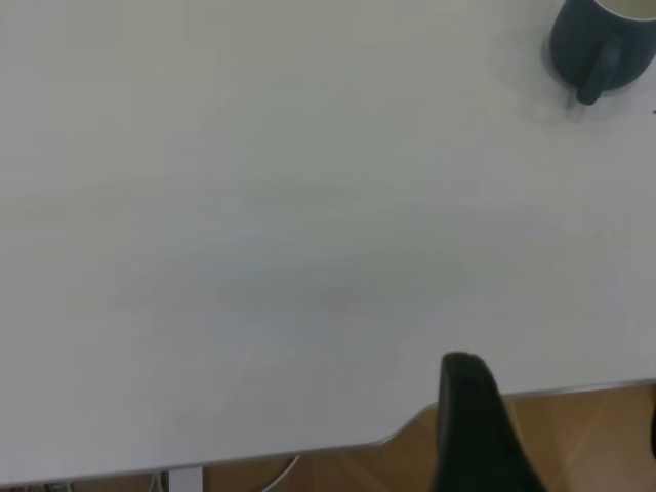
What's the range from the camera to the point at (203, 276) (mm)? 455mm
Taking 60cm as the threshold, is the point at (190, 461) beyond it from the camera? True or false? False
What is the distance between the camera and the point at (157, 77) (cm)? 52.3cm
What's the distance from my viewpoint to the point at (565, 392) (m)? 0.444m
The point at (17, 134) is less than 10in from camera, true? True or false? False
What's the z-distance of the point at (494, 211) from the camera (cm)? 49.2cm
